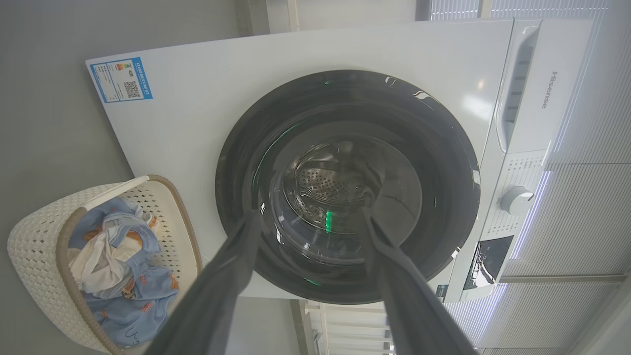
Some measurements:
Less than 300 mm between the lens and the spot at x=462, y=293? Nope
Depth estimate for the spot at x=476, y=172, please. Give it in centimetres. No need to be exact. 38 cm
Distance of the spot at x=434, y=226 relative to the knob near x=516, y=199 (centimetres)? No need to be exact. 15 cm
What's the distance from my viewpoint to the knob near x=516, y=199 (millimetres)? 412 mm
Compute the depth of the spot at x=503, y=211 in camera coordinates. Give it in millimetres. 438 mm
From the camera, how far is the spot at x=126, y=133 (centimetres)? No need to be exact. 46 cm
